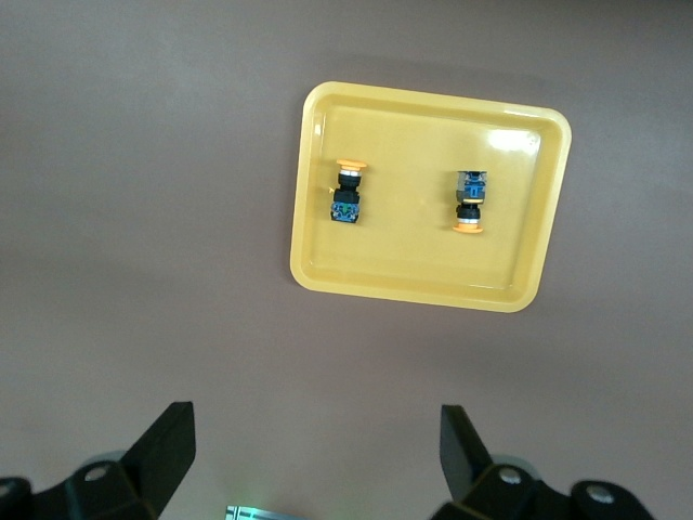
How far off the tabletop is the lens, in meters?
0.56 m

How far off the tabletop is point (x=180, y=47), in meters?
0.00 m

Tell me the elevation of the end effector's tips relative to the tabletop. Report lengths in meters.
0.42 m

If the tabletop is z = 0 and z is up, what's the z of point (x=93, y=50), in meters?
0.00 m

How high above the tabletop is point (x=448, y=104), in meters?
0.02 m

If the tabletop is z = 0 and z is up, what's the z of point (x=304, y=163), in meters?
0.03 m

